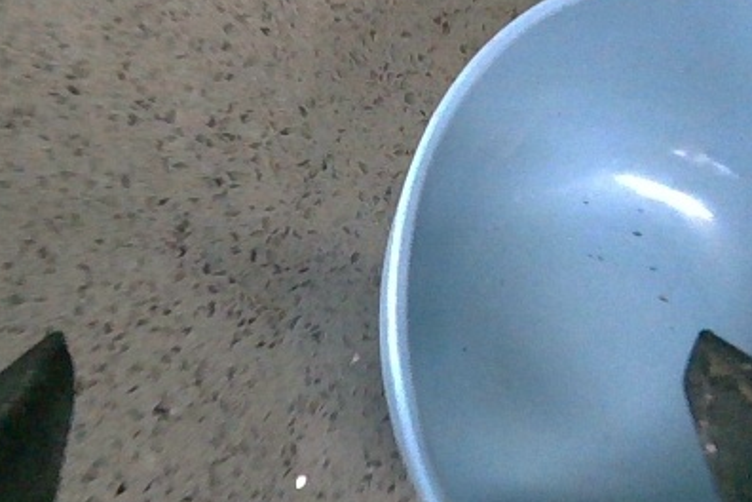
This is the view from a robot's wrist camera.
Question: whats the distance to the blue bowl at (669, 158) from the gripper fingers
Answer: 11 cm

